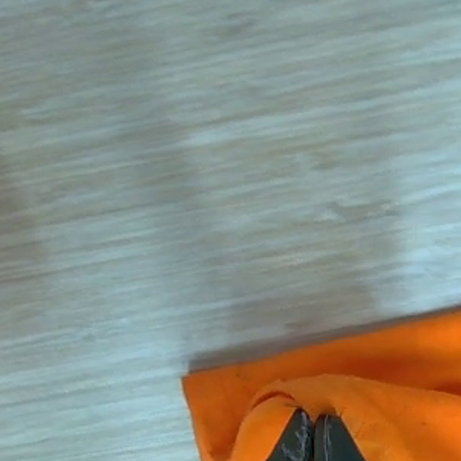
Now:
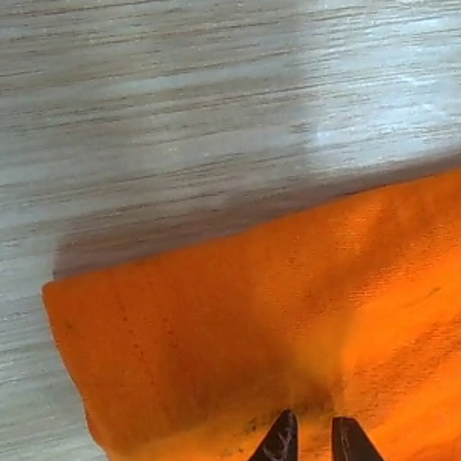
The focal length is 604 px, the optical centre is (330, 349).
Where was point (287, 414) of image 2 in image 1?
moved
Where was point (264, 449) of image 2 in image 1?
on the gripper
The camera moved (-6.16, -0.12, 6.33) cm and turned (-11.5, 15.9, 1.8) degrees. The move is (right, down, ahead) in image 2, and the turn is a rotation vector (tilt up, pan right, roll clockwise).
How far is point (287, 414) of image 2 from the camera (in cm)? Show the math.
In image 1: it moved, so can't triangulate
Depth ≈ 14.3 cm
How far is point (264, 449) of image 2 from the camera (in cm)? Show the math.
In image 1: it moves with the camera, so can't triangulate
Depth ≈ 11.6 cm
